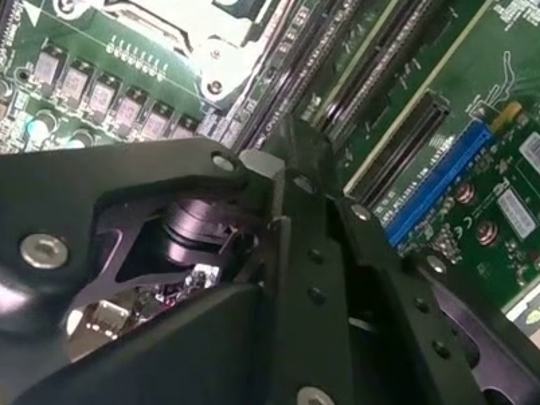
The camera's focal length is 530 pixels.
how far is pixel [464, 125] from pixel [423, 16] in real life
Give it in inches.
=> It comes to 1.7 in.
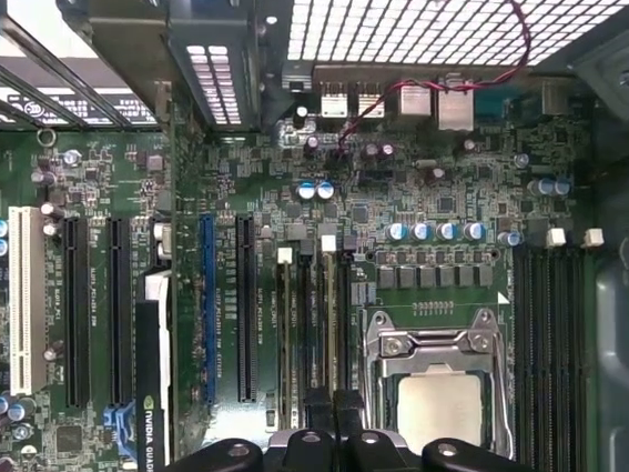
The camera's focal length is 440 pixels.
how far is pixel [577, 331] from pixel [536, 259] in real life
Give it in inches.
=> It comes to 1.8 in.
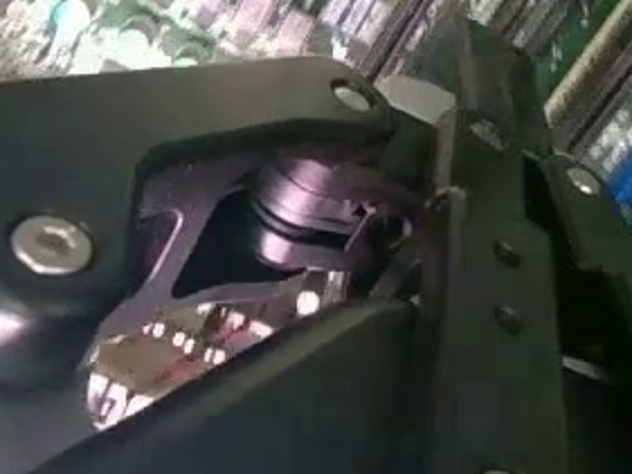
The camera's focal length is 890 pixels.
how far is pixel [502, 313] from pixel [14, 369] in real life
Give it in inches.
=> It comes to 1.7 in.
